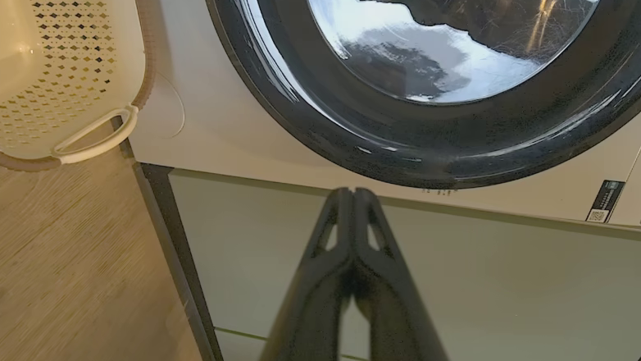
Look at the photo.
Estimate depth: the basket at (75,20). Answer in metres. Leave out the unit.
0.463

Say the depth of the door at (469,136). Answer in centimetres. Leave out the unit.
44.0

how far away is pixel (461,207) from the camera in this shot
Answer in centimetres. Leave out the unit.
52.6

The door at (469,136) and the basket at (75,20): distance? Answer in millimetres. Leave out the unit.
469

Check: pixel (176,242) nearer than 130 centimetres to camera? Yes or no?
Yes

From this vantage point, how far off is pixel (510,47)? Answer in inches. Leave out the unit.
15.7

